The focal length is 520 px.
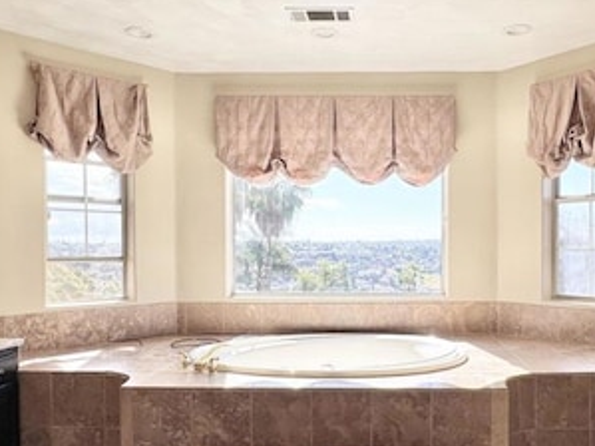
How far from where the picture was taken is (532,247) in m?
3.59

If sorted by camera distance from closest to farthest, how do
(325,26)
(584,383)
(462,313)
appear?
(584,383) < (325,26) < (462,313)

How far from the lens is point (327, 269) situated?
4.12 metres

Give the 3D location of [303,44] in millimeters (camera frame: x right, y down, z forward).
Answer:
(71, -1153, 3516)

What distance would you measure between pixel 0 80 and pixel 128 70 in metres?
0.78

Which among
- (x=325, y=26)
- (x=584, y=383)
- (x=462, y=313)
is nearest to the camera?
(x=584, y=383)

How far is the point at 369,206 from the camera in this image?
161 inches

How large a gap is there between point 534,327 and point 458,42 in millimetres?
2035

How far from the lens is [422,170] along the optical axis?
151 inches

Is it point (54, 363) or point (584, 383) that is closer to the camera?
point (584, 383)

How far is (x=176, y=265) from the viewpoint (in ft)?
13.7

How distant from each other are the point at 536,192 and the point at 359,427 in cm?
216

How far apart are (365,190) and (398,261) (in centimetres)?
62

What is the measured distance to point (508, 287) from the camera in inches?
146

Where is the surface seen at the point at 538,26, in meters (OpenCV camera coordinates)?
(1.47, -1.18, 3.04)

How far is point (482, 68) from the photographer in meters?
3.80

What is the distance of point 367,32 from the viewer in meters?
3.27

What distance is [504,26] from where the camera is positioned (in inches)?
121

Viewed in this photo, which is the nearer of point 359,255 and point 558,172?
point 558,172

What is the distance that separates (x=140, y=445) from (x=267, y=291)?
1.67 meters

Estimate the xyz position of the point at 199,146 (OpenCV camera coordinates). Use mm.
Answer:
(-700, -574, 4198)

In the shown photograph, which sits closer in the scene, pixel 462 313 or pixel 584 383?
pixel 584 383

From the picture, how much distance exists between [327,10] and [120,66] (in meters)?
1.72
